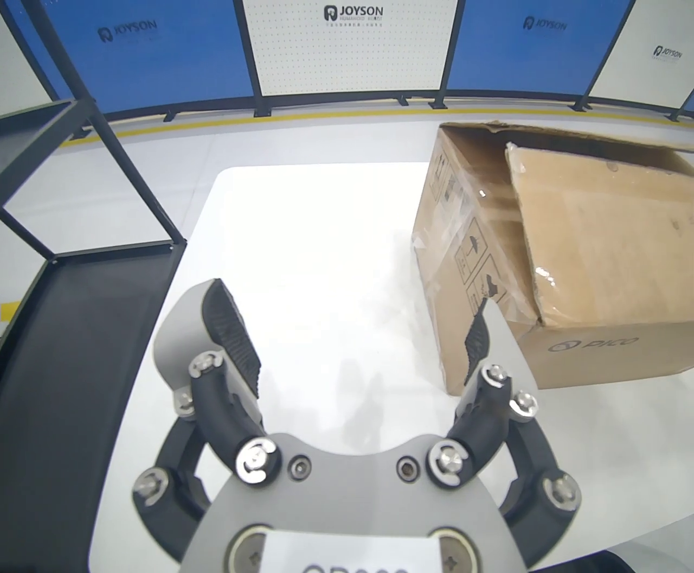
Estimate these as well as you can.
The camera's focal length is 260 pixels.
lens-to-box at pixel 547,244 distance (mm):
153
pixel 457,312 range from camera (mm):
236
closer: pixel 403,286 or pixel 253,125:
pixel 403,286
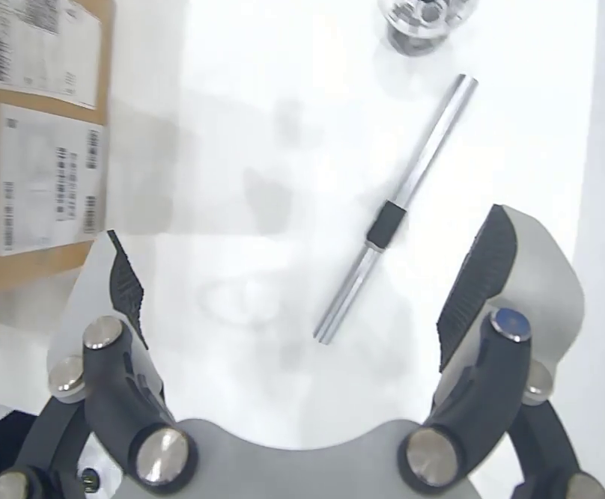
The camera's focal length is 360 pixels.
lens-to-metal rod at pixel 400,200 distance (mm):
272
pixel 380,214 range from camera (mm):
265
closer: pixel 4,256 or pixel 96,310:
pixel 96,310
